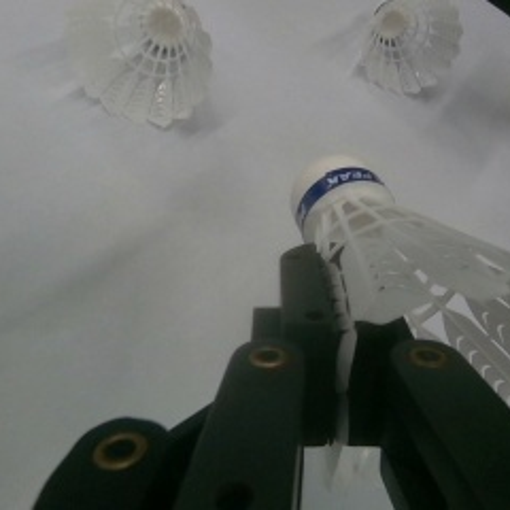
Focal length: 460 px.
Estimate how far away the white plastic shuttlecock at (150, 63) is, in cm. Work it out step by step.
True size ≈ 6.5 cm
Edge pixels: (75, 63), (211, 63)
Size in the image = 211 − 75 = 136 px
Distance = focal length × true size / size in the image = 460 × 6.5 / 136 = 22.0 cm
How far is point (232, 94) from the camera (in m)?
0.258
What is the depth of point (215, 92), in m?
0.254
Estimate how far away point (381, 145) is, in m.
0.279
